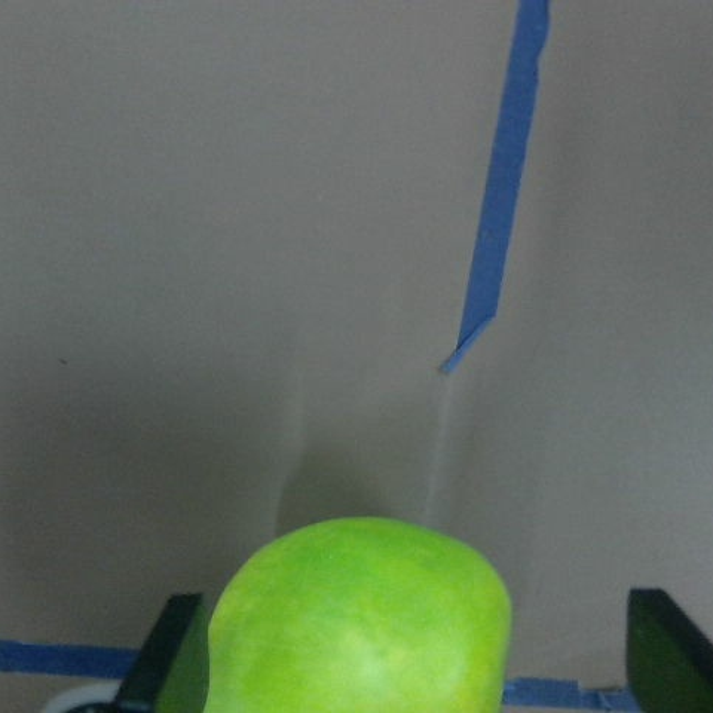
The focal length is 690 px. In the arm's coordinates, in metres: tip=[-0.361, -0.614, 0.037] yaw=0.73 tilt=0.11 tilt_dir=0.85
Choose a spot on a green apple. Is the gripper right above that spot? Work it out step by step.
Green apple: at (357, 615)
Spot straight below the gripper: (412, 606)
Error right in the picture: about -0.014 m
Error up in the picture: about 0.001 m
Picture right, in the arm's axes = (cos(yaw), sin(yaw)) = (cos(0.73), sin(0.73)) = (0.745, 0.667)
Picture up, in the arm's axes = (-sin(yaw), cos(yaw)) = (-0.667, 0.745)
Move = error right * picture right + error up * picture up = -0.014 * (0.745, 0.667) + 0.001 * (-0.667, 0.745) = (-0.011, -0.009) m
Target = tip + move = (-0.361, -0.614) + (-0.011, -0.009) = (-0.372, -0.623) m
Length of the move = sqrt((-0.011)^2 + (-0.009)^2) = 0.014 m
Lined up (within 0.02 m)? 0.014 < 0.02, so yes
